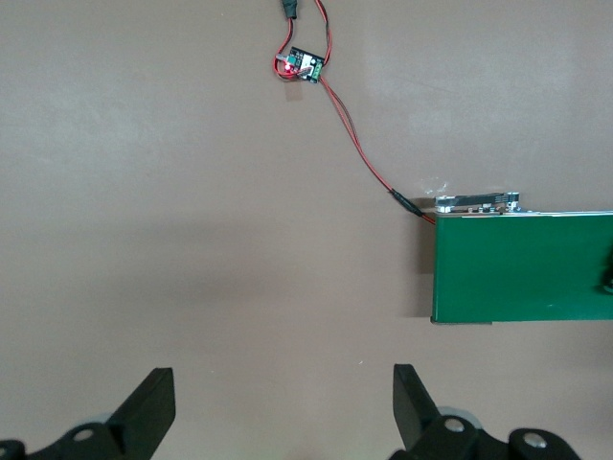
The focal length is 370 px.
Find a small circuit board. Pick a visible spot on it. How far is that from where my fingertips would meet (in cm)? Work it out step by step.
Where the fingertips would meet: pixel (286, 374), depth: about 16.4 cm
Small circuit board: pixel (301, 61), depth: about 50.8 cm
Forward = object depth - fingertip depth = 50.8 - 16.4 = 34.4 cm
Right of the fingertips: about -0.1 cm
Down from the fingertips: about -29.9 cm
Straight-line distance = sqrt(forward^2 + right^2 + down^2) = sqrt(34.4^2 + (-0.1)^2 + (-29.9)^2) = 45.6 cm
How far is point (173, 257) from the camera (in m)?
0.584
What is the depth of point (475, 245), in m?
0.491
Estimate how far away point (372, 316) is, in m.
0.592
